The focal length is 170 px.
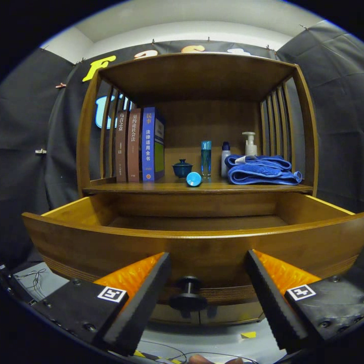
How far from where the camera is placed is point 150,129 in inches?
19.21

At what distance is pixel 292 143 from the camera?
1.194 feet

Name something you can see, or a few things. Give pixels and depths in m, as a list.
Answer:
- tall blue bottle (206, 158): 0.552 m
- folded blue towel (261, 170): 0.340 m
- small blue lidded cup (182, 168): 0.548 m
- countertop (233, 188): 0.312 m
- pump bottle (250, 144): 0.536 m
- drawer (198, 248): 0.131 m

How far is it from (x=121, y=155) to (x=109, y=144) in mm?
62

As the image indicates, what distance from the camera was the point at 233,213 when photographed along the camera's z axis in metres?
0.42

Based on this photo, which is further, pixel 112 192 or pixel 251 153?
pixel 251 153

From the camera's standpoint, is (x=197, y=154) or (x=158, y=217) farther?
(x=197, y=154)

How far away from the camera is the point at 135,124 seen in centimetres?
48.6

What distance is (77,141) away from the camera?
32.6cm

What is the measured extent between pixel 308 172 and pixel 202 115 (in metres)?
0.48

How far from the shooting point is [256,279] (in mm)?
94

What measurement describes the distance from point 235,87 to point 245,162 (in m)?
0.35

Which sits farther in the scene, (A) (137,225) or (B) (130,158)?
(B) (130,158)

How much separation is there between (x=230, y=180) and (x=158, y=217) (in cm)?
23.2

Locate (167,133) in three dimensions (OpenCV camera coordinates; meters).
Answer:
(-0.065, -0.222, 0.648)

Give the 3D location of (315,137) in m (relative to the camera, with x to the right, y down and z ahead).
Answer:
(0.285, -0.119, 0.261)

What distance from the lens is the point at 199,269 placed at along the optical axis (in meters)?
0.13

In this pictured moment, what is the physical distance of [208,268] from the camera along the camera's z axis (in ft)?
0.43
